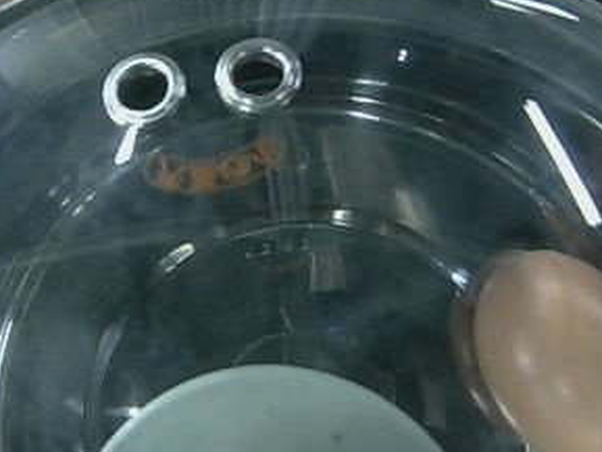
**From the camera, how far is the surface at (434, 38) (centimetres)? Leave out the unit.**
21.9

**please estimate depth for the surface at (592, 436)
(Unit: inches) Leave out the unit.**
9.6

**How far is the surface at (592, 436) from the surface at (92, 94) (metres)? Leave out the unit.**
0.147

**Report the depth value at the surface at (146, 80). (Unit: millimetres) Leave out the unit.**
232

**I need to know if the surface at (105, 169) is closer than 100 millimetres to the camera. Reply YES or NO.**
NO.

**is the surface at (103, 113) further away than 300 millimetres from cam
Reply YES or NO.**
NO.

